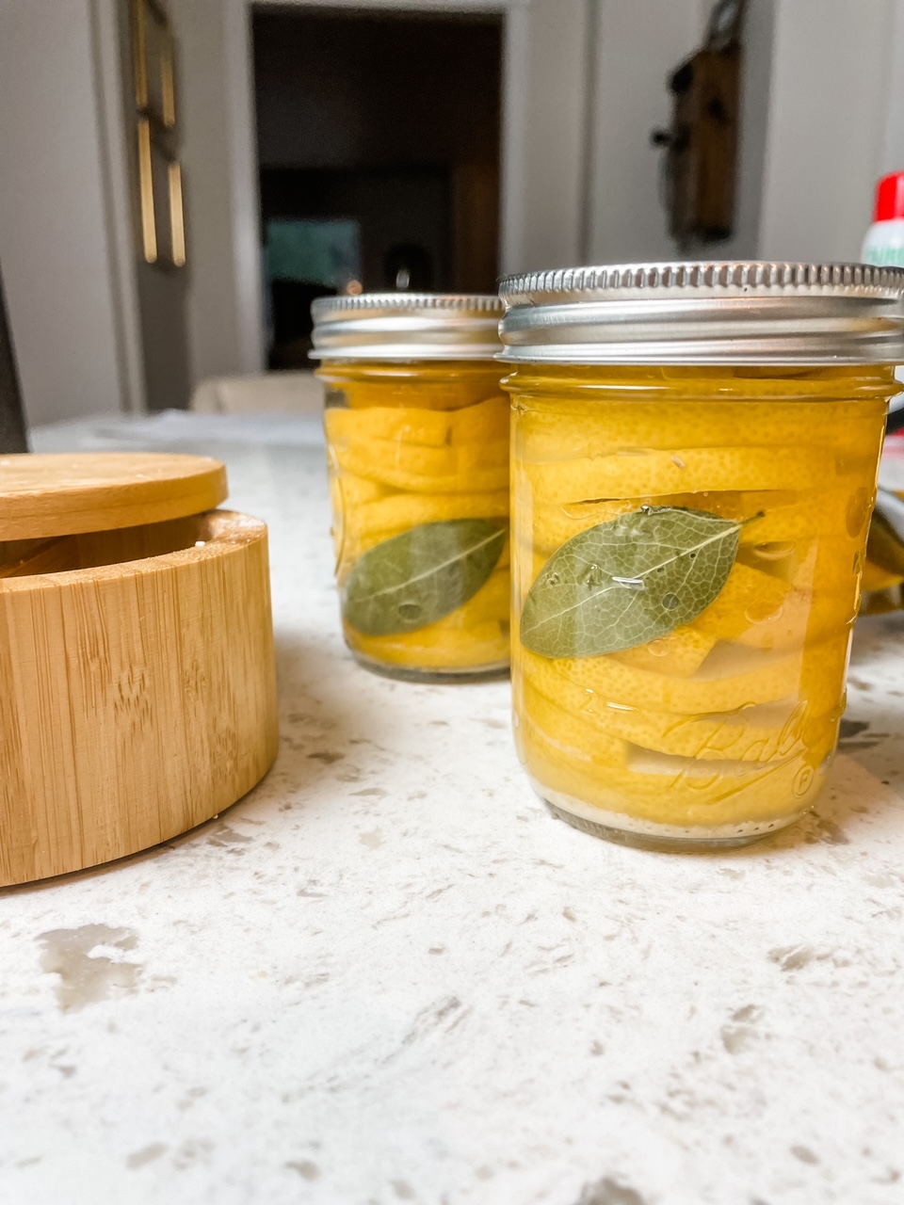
Operator: Grasp planning: width of the green bay leaf in jar at (629,581)? I need it in m.
Robot: 0.031 metres
Operator: Which is at a greater distance from the camera, the green bay leaf in jar at (629,581) or the glass mason jar at (417,481)?
Robot: The glass mason jar
Operator: For this image, determine the depth of the silver metal jar lid at (405,327). I need it in m.
Robot: 0.398 metres
Operator: Which object is bigger overall: the green bay leaf in jar at (629,581) or the glass mason jar at (417,481)?
Robot: The glass mason jar
